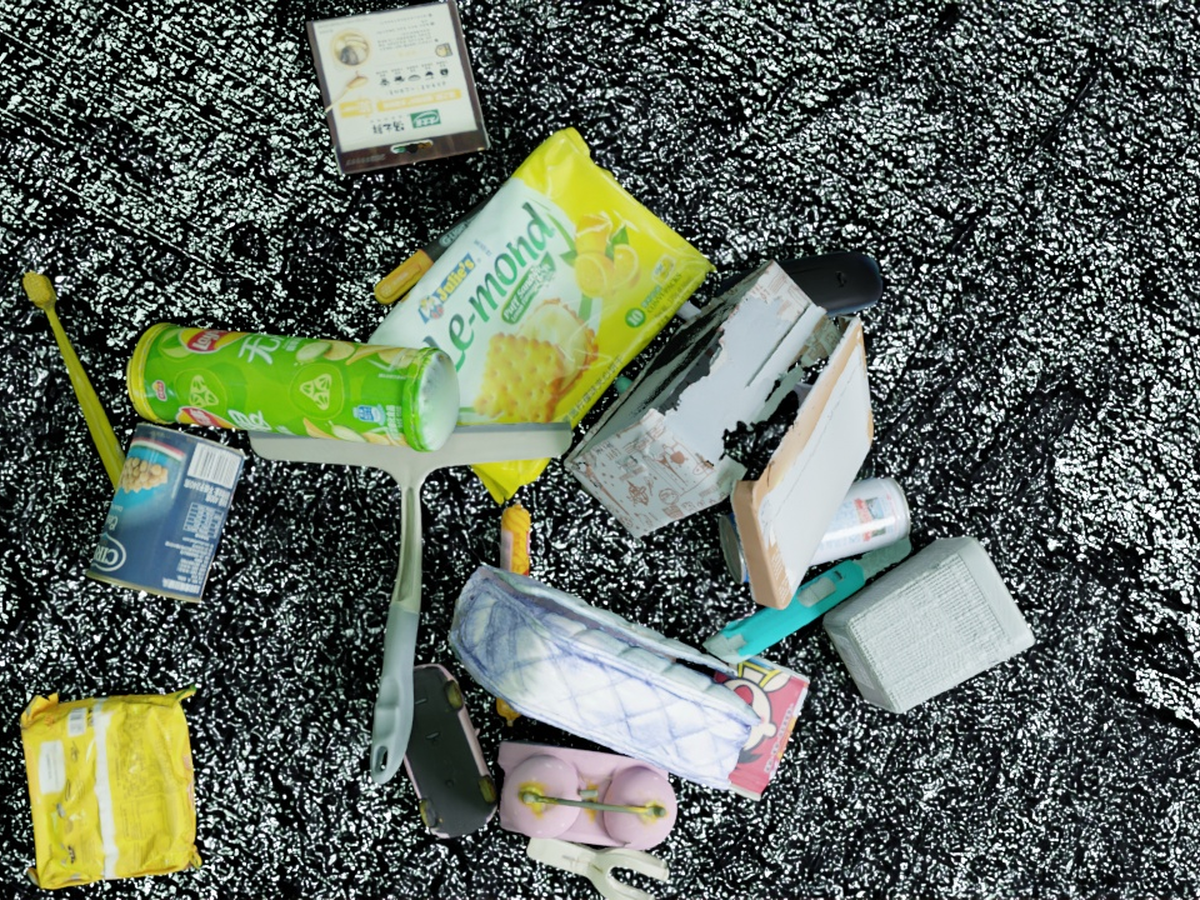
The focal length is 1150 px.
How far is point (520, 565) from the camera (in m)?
0.831
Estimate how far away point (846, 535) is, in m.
0.835
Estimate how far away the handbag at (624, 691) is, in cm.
75.3
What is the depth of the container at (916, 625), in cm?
84.5
